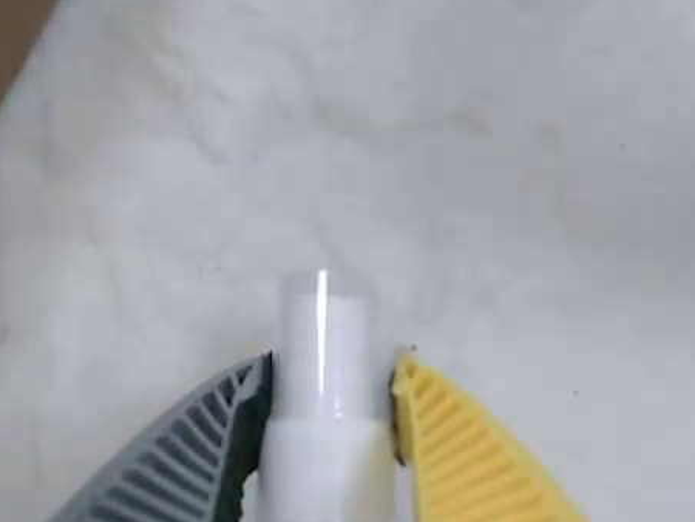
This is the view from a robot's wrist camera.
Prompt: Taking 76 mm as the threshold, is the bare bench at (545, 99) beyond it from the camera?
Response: Yep

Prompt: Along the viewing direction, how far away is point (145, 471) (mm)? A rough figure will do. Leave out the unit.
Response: 98

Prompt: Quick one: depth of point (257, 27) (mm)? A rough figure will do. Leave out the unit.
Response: 174

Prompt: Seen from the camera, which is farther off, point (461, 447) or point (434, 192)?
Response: point (434, 192)

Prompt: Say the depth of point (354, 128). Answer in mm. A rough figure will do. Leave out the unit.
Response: 171

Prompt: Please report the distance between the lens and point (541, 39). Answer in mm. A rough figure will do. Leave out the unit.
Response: 166

